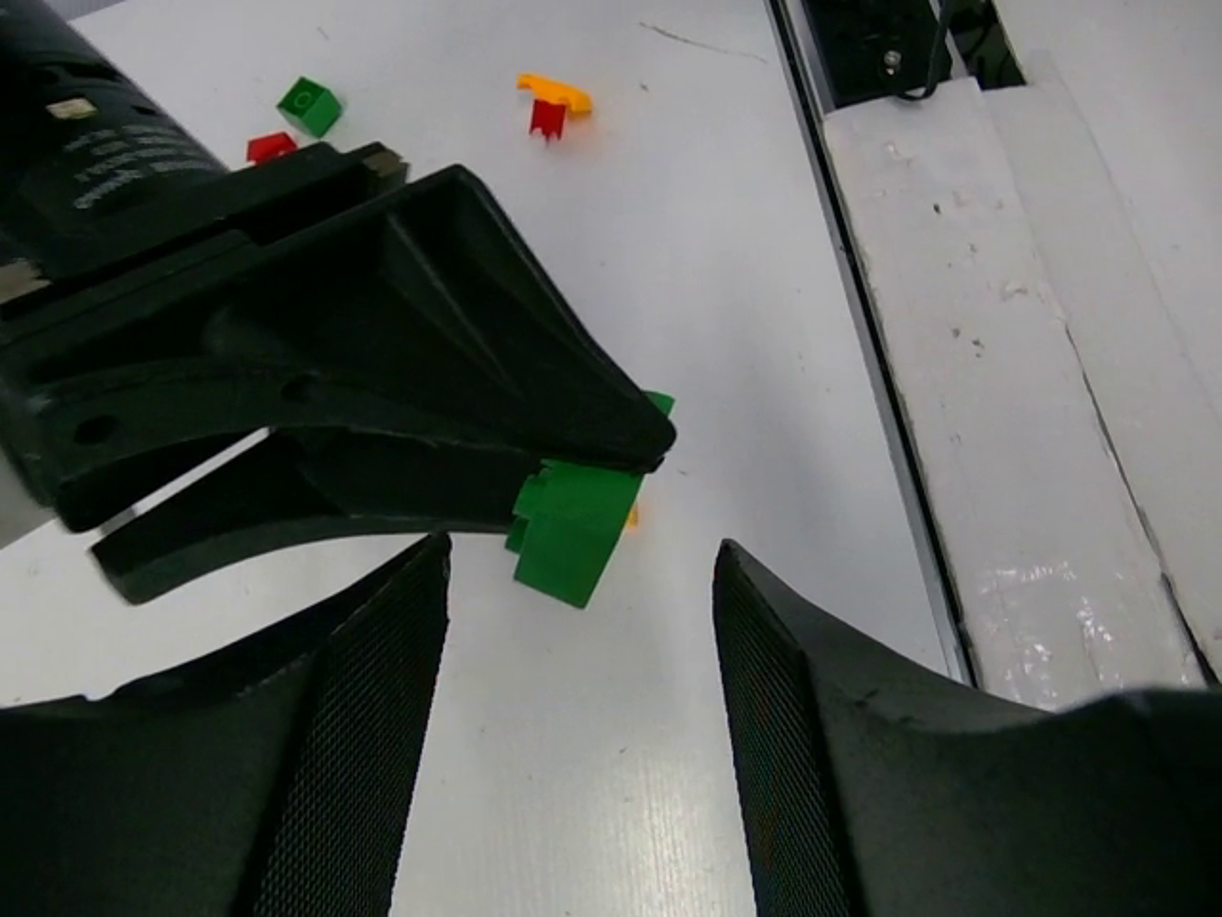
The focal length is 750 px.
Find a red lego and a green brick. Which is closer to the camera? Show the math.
Red lego: at (548, 115), depth ≈ 49.3 cm
Green brick: at (312, 106), depth ≈ 54.3 cm
Comparison: 49.3 < 54.3
Closer to the camera: red lego
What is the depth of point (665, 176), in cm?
47.9
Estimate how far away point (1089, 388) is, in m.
0.381
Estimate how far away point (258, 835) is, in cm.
7.2
